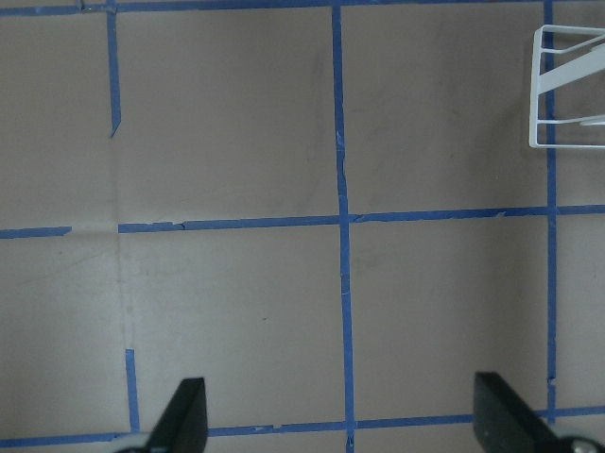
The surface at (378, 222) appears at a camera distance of 49 centimetres.
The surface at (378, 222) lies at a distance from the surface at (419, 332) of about 14 centimetres.
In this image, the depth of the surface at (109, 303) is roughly 49 centimetres.
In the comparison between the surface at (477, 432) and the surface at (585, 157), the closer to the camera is the surface at (477, 432).
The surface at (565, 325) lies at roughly 51 centimetres from the camera.
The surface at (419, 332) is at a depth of 51 centimetres.
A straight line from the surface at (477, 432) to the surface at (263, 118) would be 40 centimetres long.
